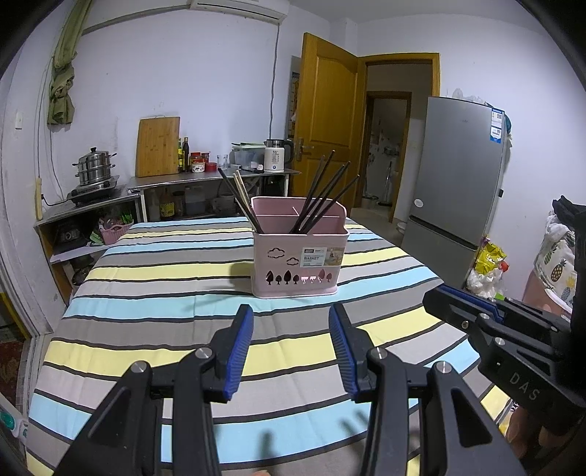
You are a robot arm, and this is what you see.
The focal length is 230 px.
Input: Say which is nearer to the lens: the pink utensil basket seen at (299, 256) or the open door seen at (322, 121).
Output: The pink utensil basket is nearer the lens.
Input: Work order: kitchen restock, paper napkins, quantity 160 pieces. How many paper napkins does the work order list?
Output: The work order lists 160 pieces.
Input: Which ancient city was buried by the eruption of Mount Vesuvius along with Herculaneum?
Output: Pompeii
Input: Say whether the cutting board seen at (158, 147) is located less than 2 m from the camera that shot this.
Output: yes
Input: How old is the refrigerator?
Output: Can't tell from the photo.
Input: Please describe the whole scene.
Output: This is a kitchen-like room with white walls, where a table with a striped cover fills the foreground and holds a pink basket with dark sticks in it. Behind it are a counter with cookware, an open wooden door and a grey fridge. Black gripper parts reach in from the bottom and the right.
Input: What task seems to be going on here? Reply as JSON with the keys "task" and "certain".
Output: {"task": "handling chopsticks or similar sticks at a basket on a table", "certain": false}
